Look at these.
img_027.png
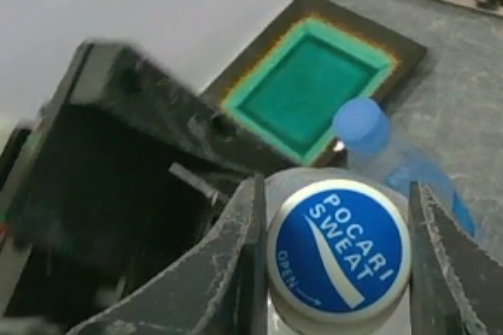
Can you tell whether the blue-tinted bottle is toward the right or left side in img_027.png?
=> right
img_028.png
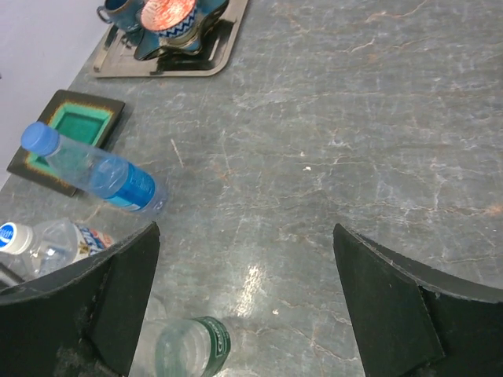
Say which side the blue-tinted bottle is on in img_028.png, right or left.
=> left
